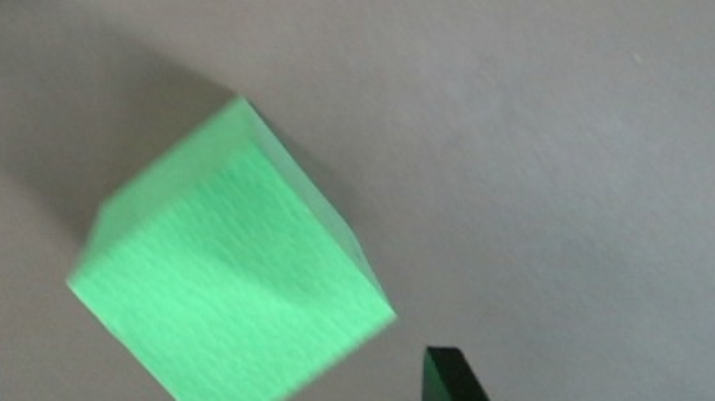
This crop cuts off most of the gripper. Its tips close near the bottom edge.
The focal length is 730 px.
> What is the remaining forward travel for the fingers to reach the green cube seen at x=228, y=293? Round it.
2 centimeters from the fingertips.
